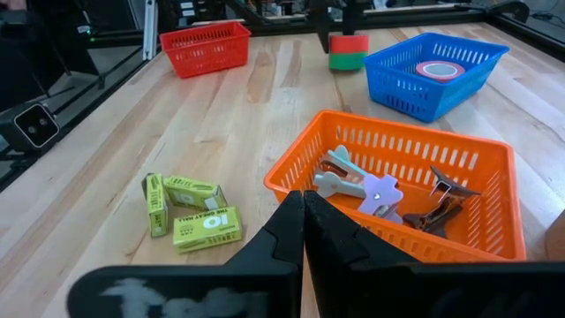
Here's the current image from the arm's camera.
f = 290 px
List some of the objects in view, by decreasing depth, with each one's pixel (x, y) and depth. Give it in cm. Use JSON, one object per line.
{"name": "orange plastic basket", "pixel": [193, 51], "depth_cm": 49.0}
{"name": "green tape roll", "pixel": [342, 61], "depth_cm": 45.7}
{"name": "pink tape roll", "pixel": [443, 71], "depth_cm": 38.2}
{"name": "blue plastic basket", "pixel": [393, 80], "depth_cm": 34.5}
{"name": "light blue clip", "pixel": [340, 157], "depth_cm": 26.3}
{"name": "small green box", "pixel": [182, 192], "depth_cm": 25.1}
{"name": "light blue clip", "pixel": [328, 184], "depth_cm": 24.9}
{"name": "small green box", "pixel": [154, 190], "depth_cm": 24.8}
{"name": "small green box", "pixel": [204, 230], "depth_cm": 22.7}
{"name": "purple clip", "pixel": [382, 197], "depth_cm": 20.7}
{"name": "orange plastic basket", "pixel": [488, 228], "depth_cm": 18.7}

